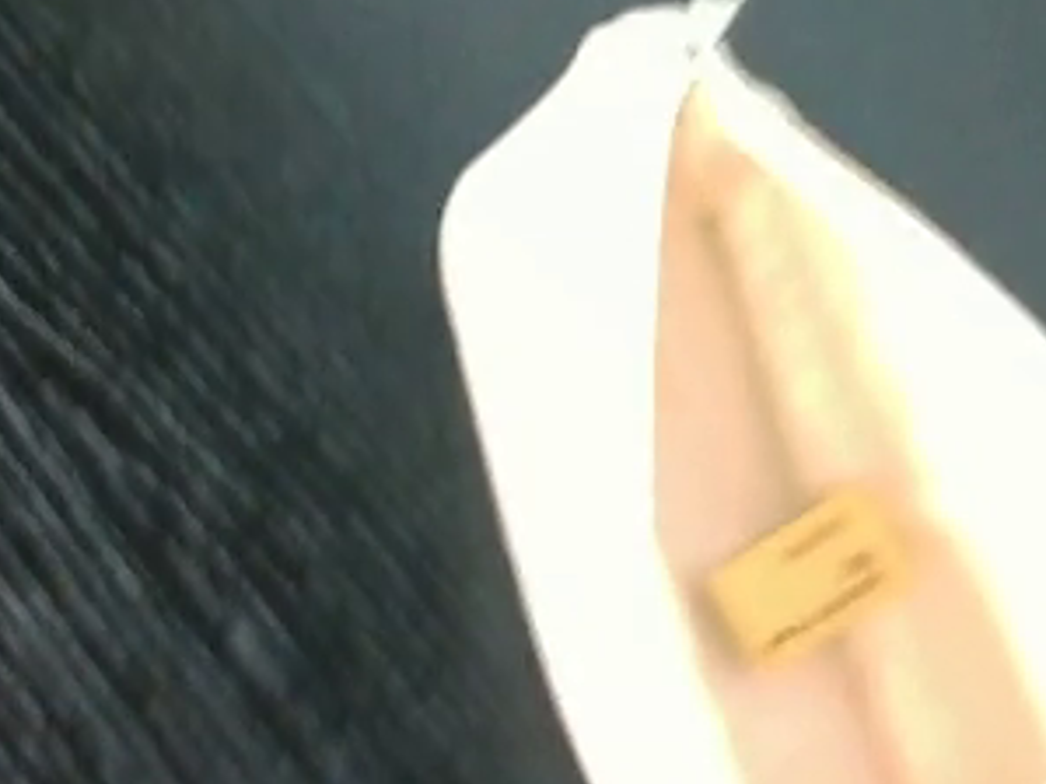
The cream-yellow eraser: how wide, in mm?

23 millimetres

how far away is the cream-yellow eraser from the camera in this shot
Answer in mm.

401 millimetres

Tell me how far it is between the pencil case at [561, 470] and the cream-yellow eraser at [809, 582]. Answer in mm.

72 millimetres

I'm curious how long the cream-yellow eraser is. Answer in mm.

39 millimetres

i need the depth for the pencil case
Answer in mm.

348 millimetres

